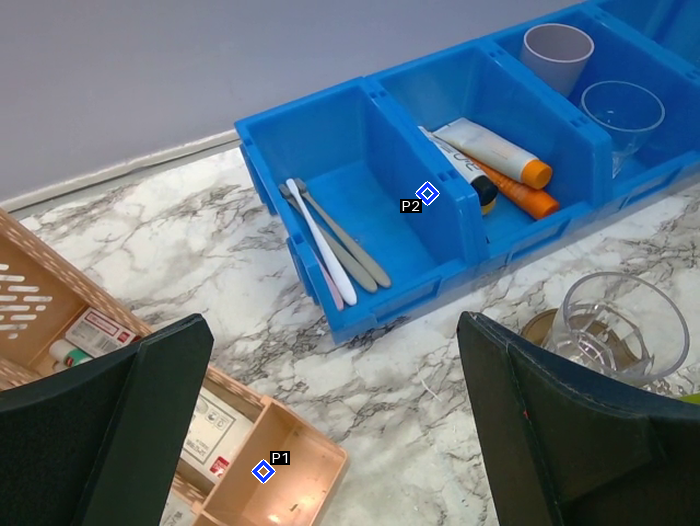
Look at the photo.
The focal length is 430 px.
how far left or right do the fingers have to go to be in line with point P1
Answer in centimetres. 6.9 cm to the left
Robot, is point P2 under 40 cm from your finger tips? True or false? true
